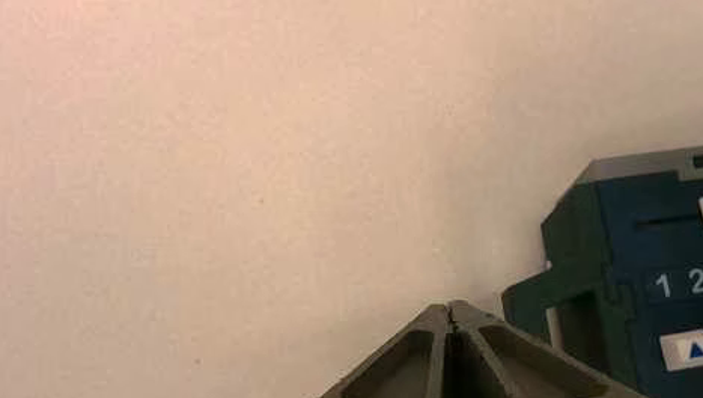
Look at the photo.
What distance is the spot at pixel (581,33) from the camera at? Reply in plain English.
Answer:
395 mm.
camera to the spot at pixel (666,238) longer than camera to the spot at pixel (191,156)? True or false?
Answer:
false
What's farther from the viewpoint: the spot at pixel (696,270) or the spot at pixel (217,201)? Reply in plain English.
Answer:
It would be the spot at pixel (217,201).
